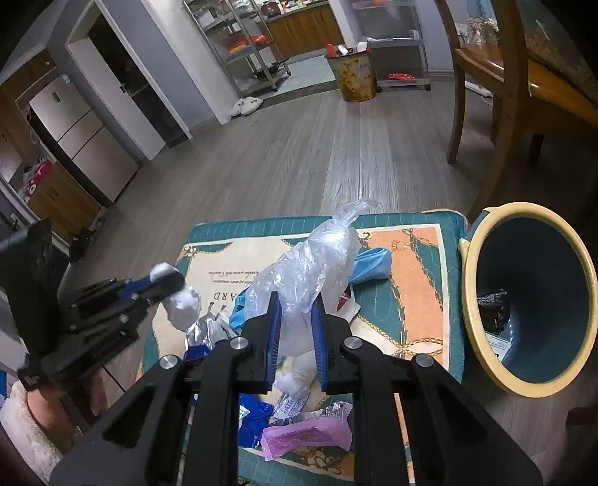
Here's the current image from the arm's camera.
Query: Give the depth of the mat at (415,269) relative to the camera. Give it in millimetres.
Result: ~263 mm
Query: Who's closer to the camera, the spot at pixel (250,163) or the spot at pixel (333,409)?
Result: the spot at pixel (333,409)
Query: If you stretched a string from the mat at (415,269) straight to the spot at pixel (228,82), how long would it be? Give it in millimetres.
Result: ~2155 mm
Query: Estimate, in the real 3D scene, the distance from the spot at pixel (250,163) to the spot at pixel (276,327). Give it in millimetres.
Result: ~1064 mm
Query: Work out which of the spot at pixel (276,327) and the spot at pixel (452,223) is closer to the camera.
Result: the spot at pixel (276,327)
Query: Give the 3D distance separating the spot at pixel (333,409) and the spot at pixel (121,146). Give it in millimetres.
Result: ~2981 mm
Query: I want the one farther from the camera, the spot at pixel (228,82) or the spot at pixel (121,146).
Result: the spot at pixel (121,146)
